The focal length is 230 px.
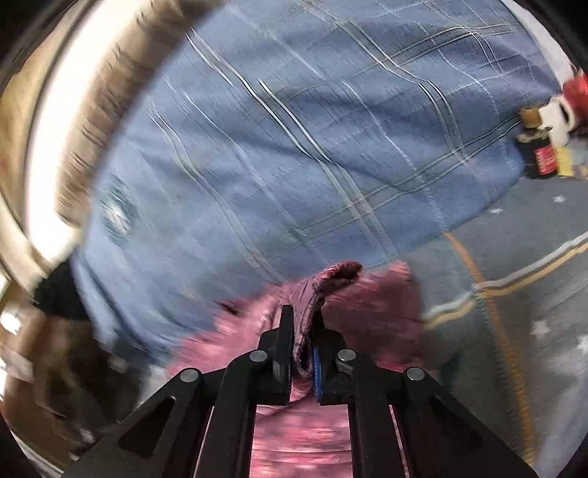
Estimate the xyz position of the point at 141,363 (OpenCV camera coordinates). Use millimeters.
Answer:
(-428, 319, 458)

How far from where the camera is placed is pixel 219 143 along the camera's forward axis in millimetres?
246

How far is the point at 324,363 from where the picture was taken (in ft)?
0.245

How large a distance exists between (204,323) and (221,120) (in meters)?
0.342

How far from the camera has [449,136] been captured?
0.616 ft

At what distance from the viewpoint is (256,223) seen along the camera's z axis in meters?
0.280

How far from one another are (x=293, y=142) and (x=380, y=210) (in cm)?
12.2

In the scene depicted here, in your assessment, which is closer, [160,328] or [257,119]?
[257,119]

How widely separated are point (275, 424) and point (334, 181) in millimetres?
272

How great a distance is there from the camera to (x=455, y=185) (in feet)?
0.675

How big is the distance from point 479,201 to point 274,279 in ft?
0.961

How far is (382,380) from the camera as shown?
0.064 metres

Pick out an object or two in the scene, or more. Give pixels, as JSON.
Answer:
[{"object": "garment", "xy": [330, 283]}]

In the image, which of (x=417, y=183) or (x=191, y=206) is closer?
(x=417, y=183)

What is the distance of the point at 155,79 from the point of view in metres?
0.235

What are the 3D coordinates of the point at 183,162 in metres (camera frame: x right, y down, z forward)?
(-0.155, -0.119, 0.268)

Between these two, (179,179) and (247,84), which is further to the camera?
(179,179)

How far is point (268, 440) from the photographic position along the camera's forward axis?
0.563 ft
